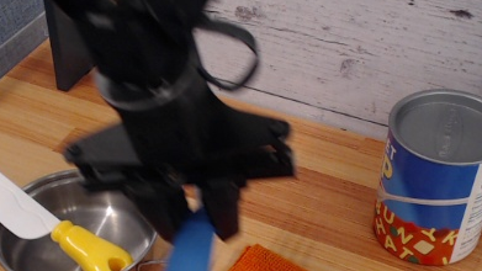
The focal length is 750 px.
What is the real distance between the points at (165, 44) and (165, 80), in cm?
1.3
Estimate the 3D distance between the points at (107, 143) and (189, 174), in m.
0.039
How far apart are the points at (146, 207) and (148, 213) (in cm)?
0.5
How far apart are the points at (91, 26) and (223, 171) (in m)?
0.093
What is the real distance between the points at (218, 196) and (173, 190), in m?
0.037
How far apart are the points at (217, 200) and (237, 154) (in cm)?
2.2
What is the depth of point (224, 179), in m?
0.328
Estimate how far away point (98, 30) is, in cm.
26.6
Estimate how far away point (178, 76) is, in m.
0.283
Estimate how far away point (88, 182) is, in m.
0.350
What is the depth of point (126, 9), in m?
0.259
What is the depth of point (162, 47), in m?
0.274
